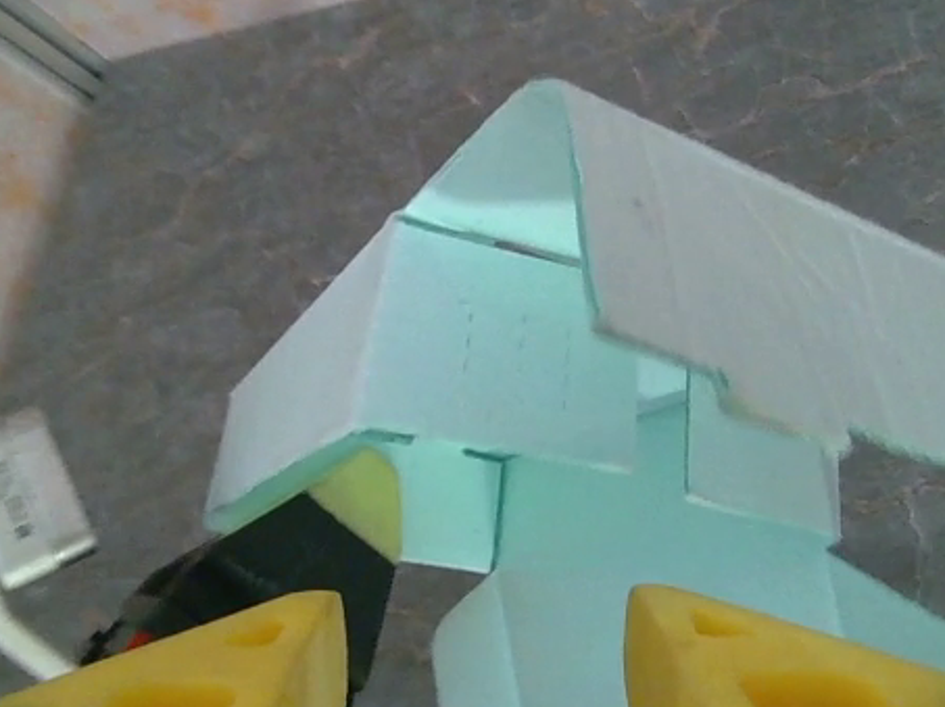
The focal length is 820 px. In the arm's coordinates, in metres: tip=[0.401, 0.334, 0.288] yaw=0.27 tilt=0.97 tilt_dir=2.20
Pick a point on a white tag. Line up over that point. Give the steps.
White tag: pixel (1, 524)
Where the gripper would land: (797, 670)
Offset right in the image ≈ -0.150 m
Offset up in the image ≈ 0.030 m
Image right, in the arm's axes = (cos(yaw), sin(yaw)) = (cos(0.27), sin(0.27)) = (0.964, 0.267)
Image up, in the arm's axes = (-sin(yaw), cos(yaw)) = (-0.267, 0.964)
Move = offset right × image right + offset up × image up = -0.150 × (0.964, 0.267) + 0.030 × (-0.267, 0.964) = (-0.153, -0.011) m
Goal = tip + move = (0.401, 0.334) + (-0.153, -0.011) = (0.248, 0.323) m
Distance to move = √((-0.153)² + (-0.011)²) = 0.153 m
Lined up already (within 0.02 m)? 0.153 ≥ 0.02, so no
